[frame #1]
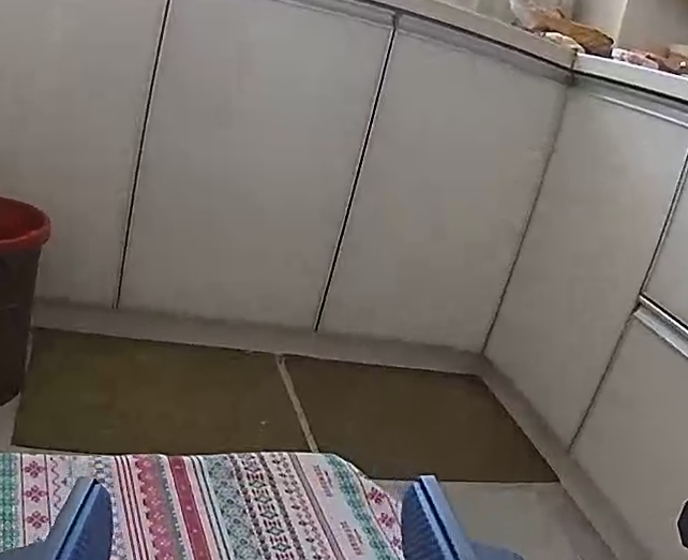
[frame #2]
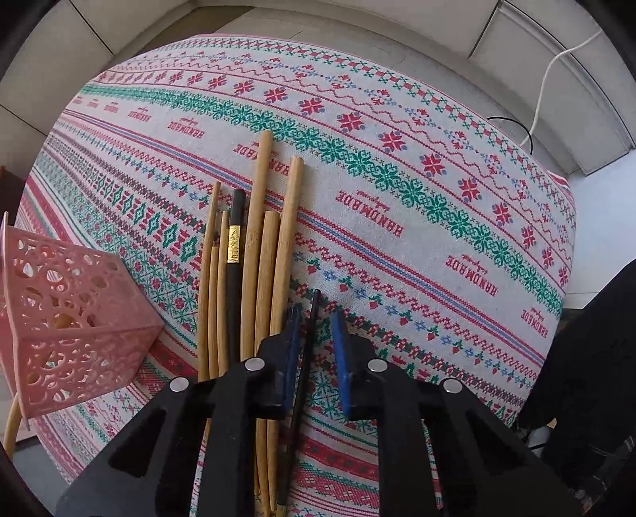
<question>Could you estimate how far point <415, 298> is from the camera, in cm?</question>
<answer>12.4 cm</answer>
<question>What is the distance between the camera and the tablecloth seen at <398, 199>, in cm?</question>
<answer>13.0 cm</answer>
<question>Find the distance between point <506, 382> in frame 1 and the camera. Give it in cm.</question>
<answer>144.0 cm</answer>
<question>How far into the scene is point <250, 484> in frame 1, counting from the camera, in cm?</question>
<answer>56.6 cm</answer>
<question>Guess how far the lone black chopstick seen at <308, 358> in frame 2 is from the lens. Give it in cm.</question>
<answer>12.2 cm</answer>
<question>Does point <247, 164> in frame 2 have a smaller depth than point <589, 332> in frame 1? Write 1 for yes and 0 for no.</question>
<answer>1</answer>
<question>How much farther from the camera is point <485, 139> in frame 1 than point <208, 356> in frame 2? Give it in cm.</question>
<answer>117.2 cm</answer>
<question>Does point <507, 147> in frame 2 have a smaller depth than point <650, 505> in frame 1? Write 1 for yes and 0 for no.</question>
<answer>1</answer>
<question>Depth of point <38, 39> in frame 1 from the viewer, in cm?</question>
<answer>98.9 cm</answer>
